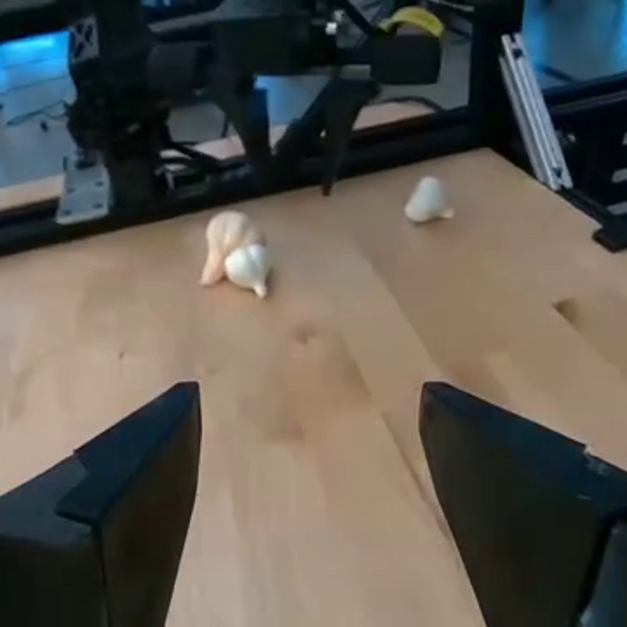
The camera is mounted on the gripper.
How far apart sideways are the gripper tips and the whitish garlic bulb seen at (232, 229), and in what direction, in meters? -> Left by 0.035 meters.
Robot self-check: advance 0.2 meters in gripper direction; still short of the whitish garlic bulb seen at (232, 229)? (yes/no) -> Yes.
